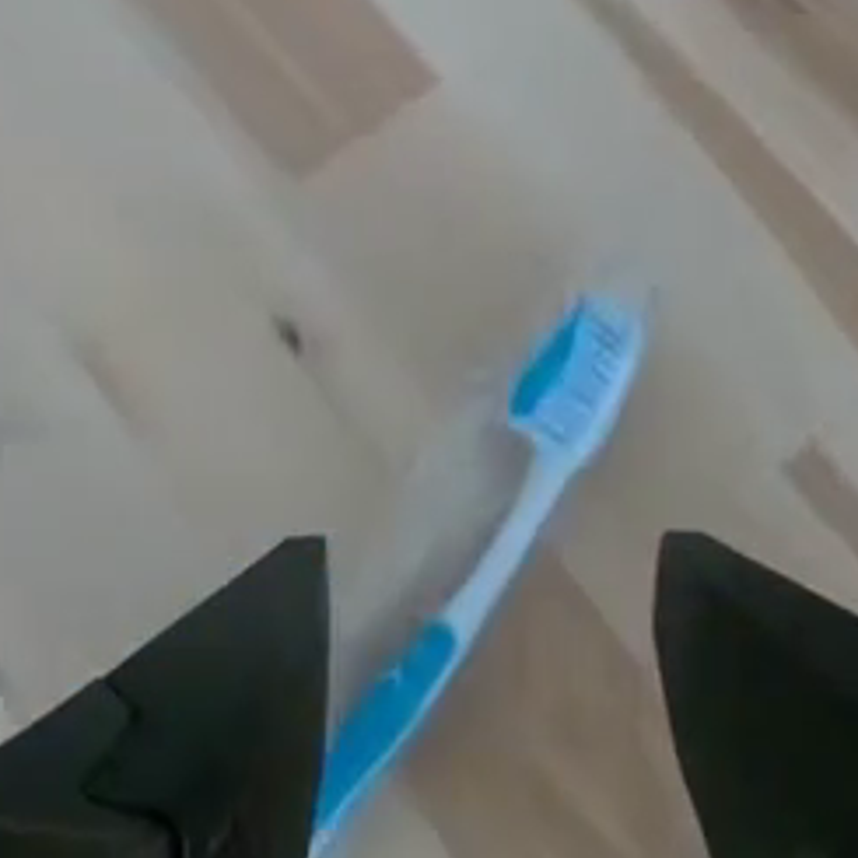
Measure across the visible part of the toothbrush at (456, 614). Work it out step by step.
True size ≈ 10.2 cm
Opposite edges: (358, 807), (618, 299)
Size in pixels = sqrt((618 - 358)^2 + (807 - 299)^2) = 571 px
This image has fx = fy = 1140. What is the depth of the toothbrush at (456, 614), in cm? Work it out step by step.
Distance from the camera = focal length * true size / size in pixels = 1140 * 10.2 / 571 = 20.4 cm
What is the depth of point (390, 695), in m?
0.192
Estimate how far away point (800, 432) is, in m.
0.212
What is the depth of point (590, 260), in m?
0.218
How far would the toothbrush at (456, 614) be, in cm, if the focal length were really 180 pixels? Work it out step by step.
Distance from the camera = focal length * true size / size in pixels = 180 * 10.2 / 571 = 3.2 cm
